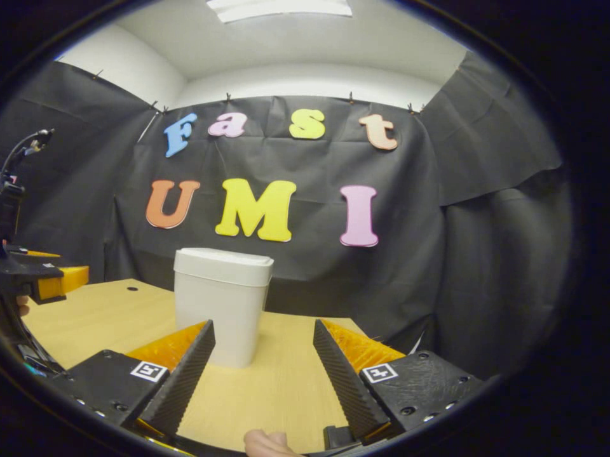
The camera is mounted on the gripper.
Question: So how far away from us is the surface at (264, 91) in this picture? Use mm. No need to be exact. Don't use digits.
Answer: One thousand eighty-four millimetres

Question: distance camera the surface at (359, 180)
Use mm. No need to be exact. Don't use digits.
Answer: Eight hundred sixty-five millimetres

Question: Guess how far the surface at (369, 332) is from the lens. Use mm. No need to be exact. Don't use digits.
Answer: Seven hundred sixty-three millimetres

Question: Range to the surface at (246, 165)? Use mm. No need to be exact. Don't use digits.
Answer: Nine hundred seven millimetres

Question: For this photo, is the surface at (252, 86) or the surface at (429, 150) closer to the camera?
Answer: The surface at (429, 150)

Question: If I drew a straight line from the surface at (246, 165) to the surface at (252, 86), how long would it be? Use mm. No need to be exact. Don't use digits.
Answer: One thousand millimetres

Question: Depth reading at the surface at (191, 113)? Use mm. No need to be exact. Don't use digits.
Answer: Nine hundred eighty-four millimetres

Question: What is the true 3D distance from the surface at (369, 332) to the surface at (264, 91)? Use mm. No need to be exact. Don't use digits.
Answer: One thousand seven hundred twenty-two millimetres

